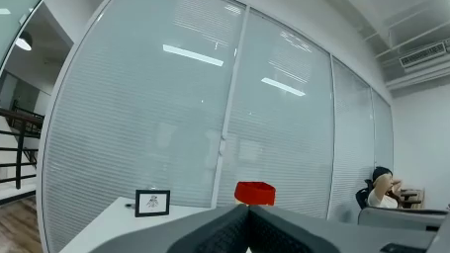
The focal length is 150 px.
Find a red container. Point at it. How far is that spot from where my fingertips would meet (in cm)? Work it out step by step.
Where the fingertips would meet: at (256, 198), depth ≈ 11.0 cm
Red container: at (255, 193), depth ≈ 54.3 cm
Ahead = object depth − fingertip depth = 54.3 − 11.0 = 43.3 cm
Right of the fingertips ≈ 2.6 cm
Down from the fingertips ≈ 19.0 cm
Distance = √(ahead² + right² + down²) = √(43.3² + 2.6² + 19.0²) = 47.4 cm
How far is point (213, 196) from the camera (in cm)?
78.7
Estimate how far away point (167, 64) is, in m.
0.780
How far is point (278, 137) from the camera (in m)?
1.027
